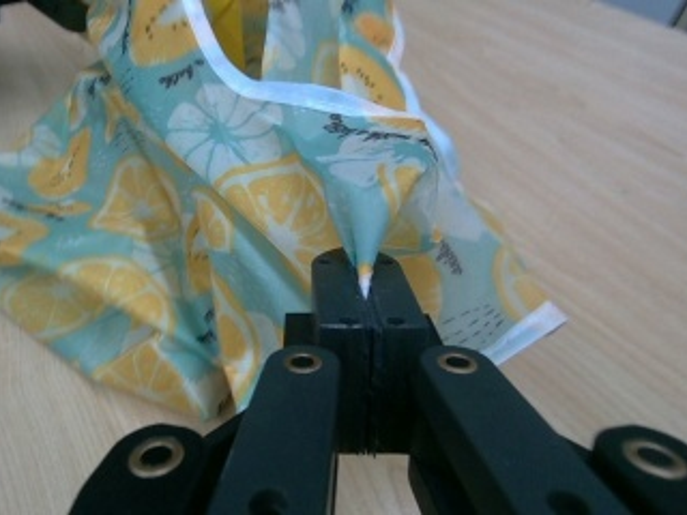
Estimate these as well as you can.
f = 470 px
> How far away from the viewer does point <80, 254> sit? Tell me briefly.
Approximately 18.4 centimetres.
> Say which is more distant from the camera: point <668, 59> or point <108, 408>. Answer in a sentence.
Point <668, 59> lies farther out.
> If I'm looking through this camera, how far away is point <402, 292>? Tell me briefly.
9.4 centimetres from the camera.
> Depth estimate for point <615, 217>, please. Tell me briefly.
26.7 centimetres from the camera.
